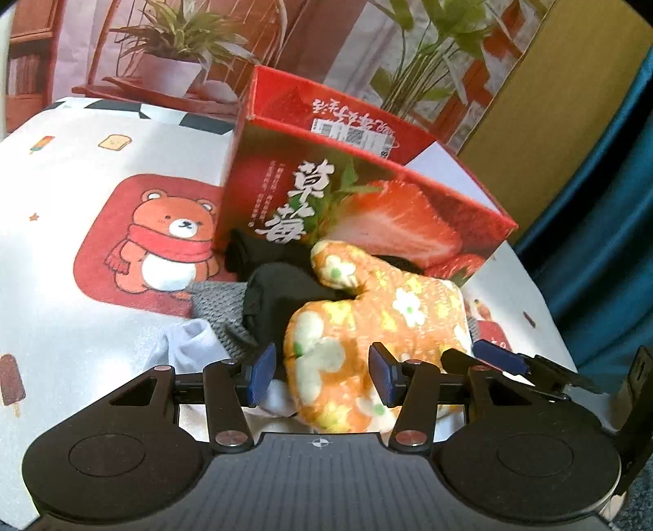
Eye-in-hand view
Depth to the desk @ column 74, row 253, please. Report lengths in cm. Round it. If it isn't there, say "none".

It's 19 cm away.

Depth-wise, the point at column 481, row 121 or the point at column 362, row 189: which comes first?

I'd say the point at column 362, row 189.

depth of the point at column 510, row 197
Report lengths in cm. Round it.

It's about 66 cm away.

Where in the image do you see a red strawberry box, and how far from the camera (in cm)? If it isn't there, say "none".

column 359, row 196, 23 cm

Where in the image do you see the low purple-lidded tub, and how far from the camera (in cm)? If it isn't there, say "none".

none

